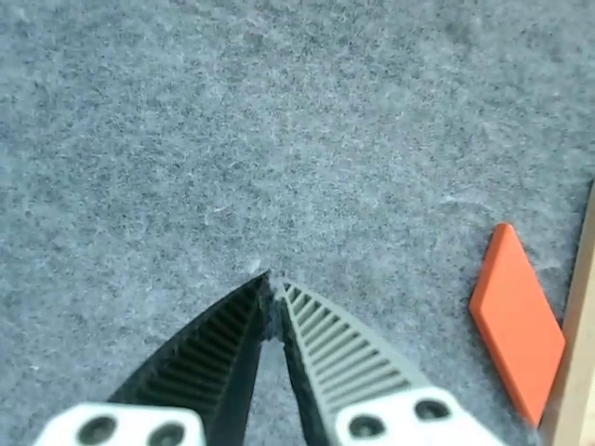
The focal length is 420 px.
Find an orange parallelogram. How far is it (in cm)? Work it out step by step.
Position in the image: (511, 311)
Endpoints: (485, 340), (550, 310)
Size in the image = √((550 - 485)² + (340 - 310)²) = 72 px
Real size ≈ 2.6 cm
Depth = focal length · real size / size in the image = 420 · 2.6 / 72 = 15.2 cm
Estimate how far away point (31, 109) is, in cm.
16.1
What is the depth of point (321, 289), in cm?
16.0
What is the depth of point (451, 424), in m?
0.073
